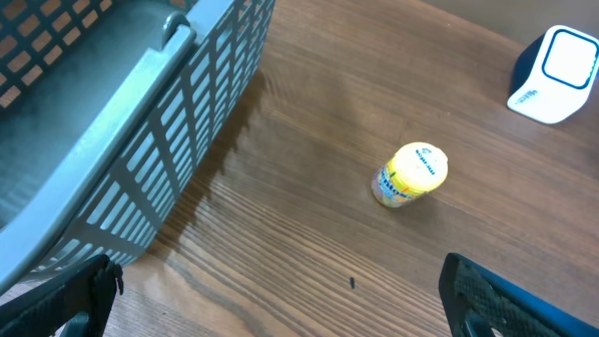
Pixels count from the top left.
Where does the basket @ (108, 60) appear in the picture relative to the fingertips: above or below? Above.
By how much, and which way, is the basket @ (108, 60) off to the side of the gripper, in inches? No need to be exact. Left 9 inches.
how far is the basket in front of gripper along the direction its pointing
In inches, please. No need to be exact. About 15 inches.
